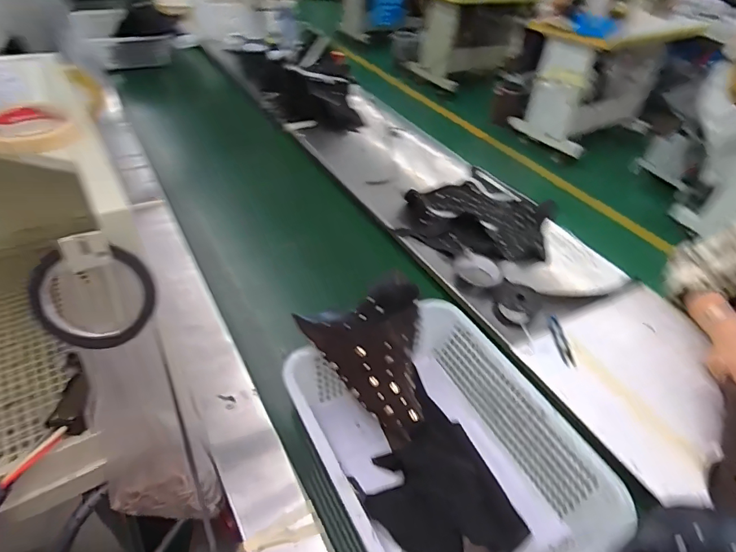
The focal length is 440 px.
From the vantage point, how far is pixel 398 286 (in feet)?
2.241

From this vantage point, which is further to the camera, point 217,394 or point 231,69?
point 231,69

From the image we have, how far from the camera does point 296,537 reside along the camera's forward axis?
0.529m

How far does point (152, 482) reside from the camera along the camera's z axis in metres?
0.536

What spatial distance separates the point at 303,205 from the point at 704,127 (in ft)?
7.164

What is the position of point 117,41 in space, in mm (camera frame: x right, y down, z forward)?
(-797, -747, 1417)

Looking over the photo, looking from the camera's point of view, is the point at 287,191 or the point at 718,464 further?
the point at 287,191

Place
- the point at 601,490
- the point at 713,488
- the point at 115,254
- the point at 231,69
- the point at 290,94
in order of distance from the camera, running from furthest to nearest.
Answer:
the point at 231,69 → the point at 290,94 → the point at 713,488 → the point at 601,490 → the point at 115,254

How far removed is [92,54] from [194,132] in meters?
0.381

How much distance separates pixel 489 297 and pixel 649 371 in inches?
11.59

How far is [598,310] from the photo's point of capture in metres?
0.867

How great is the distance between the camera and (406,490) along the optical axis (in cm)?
60.0

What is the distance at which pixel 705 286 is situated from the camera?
2.753ft

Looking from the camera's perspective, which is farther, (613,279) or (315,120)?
(315,120)

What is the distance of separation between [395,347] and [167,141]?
1302mm

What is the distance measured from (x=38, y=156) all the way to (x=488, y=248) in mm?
805

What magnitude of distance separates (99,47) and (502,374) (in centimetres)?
157.9

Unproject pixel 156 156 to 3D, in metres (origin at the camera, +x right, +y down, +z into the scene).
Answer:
(-0.730, -0.412, 1.536)

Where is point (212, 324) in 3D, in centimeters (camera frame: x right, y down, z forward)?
(-26.2, 8.1, 74.9)

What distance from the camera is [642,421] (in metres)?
0.688

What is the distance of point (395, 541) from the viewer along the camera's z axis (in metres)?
0.553

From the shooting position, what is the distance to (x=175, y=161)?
155.9 cm

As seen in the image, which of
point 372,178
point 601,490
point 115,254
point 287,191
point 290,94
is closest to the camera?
point 115,254
